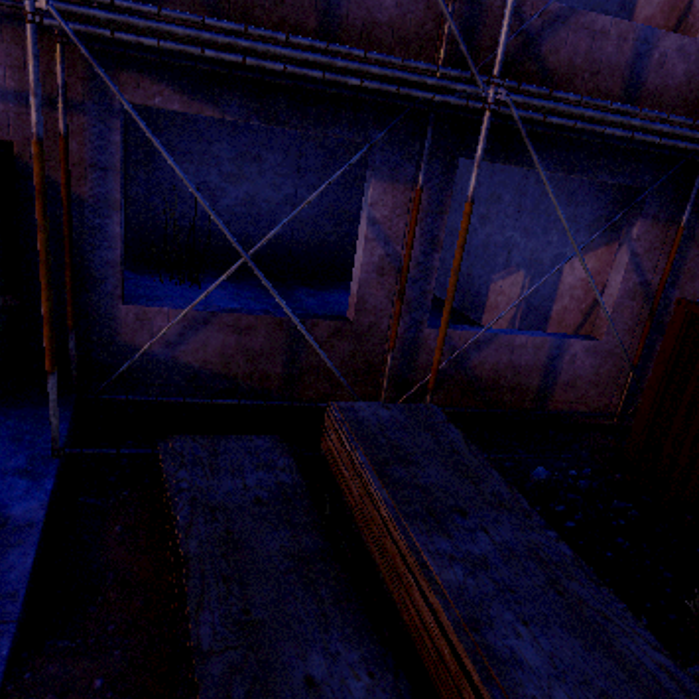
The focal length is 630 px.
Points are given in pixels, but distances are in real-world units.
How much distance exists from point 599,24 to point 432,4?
7.14 feet

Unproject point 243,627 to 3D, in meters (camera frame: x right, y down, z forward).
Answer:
(-0.69, 1.80, 3.86)

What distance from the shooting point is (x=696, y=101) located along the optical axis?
891 cm

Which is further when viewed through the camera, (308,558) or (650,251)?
(650,251)

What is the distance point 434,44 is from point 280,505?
18.6 ft

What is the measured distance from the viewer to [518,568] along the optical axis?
13.5ft

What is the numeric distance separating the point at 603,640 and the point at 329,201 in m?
13.8

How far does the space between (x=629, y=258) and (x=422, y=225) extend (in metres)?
3.27

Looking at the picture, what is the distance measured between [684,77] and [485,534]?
7.28 meters

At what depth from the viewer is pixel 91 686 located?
12.9 ft

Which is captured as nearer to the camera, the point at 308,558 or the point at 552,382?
the point at 308,558

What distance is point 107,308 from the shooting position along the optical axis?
7814mm

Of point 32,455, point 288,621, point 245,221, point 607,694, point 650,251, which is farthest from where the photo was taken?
point 245,221

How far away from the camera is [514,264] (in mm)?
13228

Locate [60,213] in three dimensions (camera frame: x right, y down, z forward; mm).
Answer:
(-3237, -1458, 7396)

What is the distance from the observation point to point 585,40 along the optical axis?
8.30m

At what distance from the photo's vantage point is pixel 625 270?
946cm

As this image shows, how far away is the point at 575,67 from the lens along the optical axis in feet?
27.5

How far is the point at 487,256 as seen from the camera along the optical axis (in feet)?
47.3

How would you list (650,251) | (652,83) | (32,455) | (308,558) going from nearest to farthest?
(308,558)
(32,455)
(652,83)
(650,251)

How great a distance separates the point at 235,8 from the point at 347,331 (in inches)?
150

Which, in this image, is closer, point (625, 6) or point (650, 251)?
point (650, 251)

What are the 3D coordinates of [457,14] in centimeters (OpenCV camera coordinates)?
(125, -375, 784)
